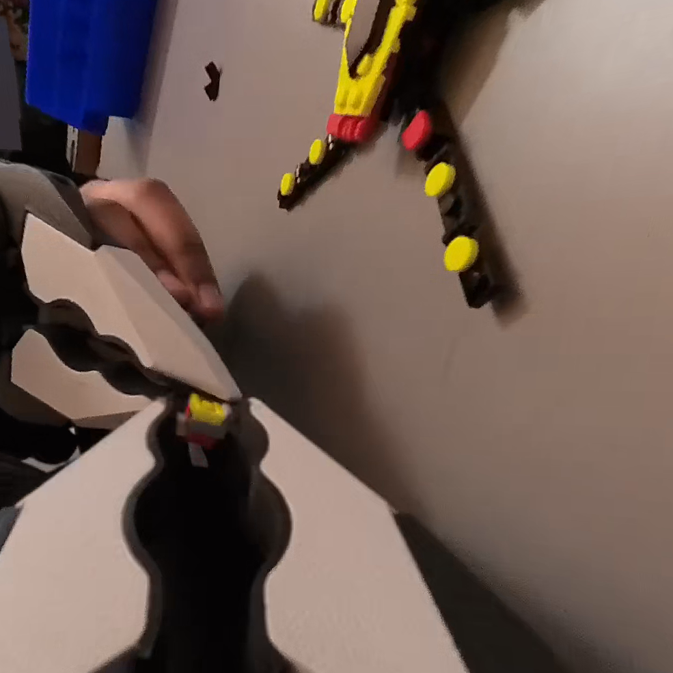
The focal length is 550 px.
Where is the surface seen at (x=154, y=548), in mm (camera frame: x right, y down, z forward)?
(-77, 89, 210)

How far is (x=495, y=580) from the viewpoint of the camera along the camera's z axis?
132mm

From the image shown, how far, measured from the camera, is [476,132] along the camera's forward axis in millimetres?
165

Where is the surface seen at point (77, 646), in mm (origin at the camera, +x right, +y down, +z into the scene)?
(-32, 39, 58)

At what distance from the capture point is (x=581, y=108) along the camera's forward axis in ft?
0.46

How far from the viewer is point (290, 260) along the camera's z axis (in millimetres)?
246

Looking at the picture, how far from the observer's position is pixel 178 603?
7.67 inches

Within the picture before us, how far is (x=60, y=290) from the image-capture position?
175 millimetres

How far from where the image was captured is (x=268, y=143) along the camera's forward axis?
0.919ft

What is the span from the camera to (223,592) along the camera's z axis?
8.10 inches

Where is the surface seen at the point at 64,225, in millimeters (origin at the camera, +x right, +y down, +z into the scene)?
(-89, -36, 174)

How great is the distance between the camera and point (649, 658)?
104mm
